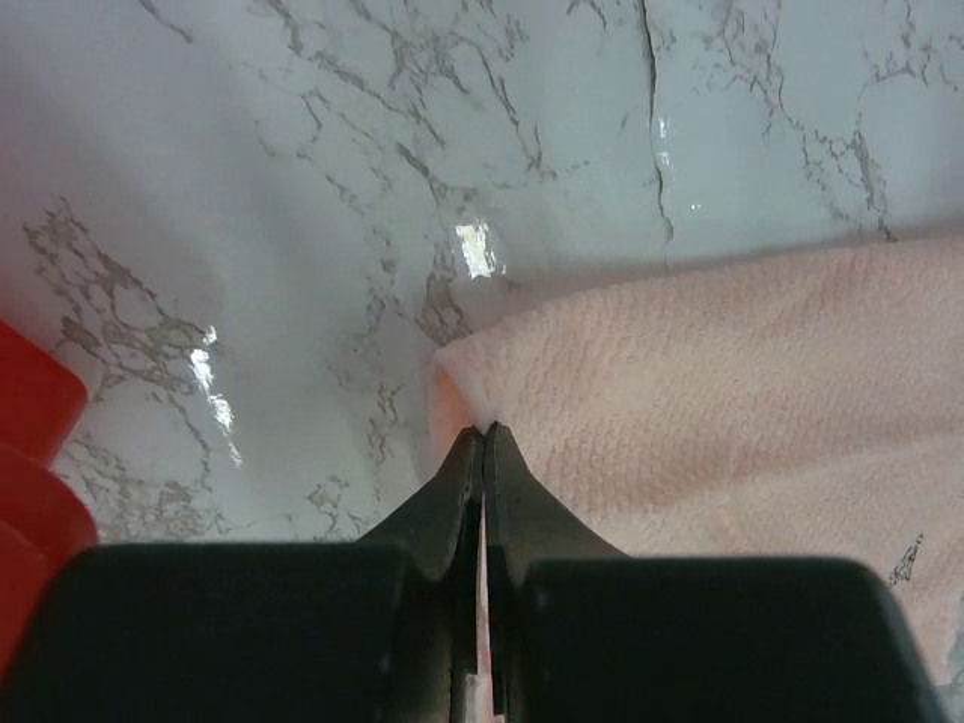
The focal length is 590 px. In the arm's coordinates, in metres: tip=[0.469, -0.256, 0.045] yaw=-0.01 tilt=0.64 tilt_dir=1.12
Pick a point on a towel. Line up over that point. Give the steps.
Towel: pixel (768, 405)
Spot straight below the gripper: (464, 410)
Error right in the picture ≈ 0.114 m
Error up in the picture ≈ -0.016 m
Picture right, in the arm's axes = (cos(yaw), sin(yaw)) = (cos(-0.01), sin(-0.01)) = (1.000, -0.010)
Picture up, in the arm's axes = (-sin(yaw), cos(yaw)) = (0.010, 1.000)
Move = error right × picture right + error up × picture up = 0.114 × (1.000, -0.010) + (-0.016) × (0.010, 1.000) = (0.114, -0.017) m
Goal = tip + move = (0.469, -0.256) + (0.114, -0.017) = (0.583, -0.273) m
Distance to move = √(0.114² + (-0.017)²) = 0.115 m
Already lined up (within 0.02 m)? 0.115 ≥ 0.02, so no
